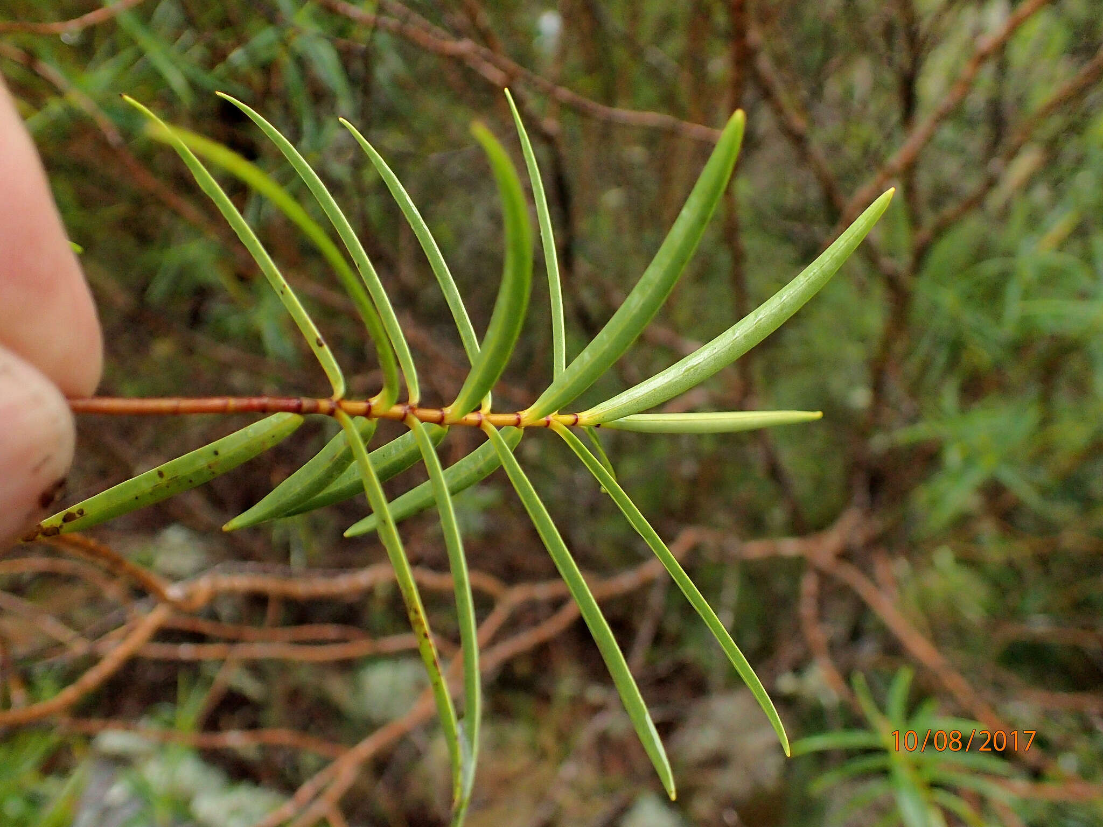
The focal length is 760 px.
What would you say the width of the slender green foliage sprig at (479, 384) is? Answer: 65 mm.
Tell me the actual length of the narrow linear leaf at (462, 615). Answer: 34 mm.
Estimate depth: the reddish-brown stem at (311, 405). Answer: 65 mm.
